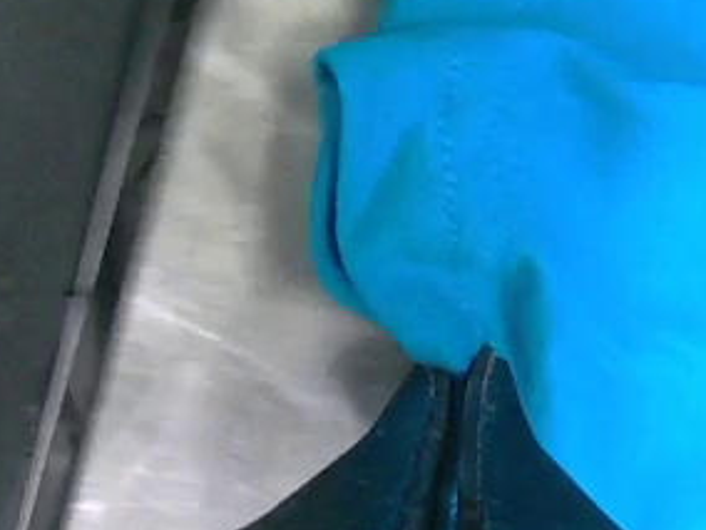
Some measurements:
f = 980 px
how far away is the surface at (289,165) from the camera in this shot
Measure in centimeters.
Around 14.3 centimeters.

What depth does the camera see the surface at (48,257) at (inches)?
Around 5.9 inches.

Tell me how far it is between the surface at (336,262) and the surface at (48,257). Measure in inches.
Around 1.6 inches.

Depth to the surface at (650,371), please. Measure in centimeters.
Around 15.9 centimeters.

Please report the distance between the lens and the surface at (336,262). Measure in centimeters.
Around 14.5 centimeters.

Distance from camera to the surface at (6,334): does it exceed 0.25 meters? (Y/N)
N.

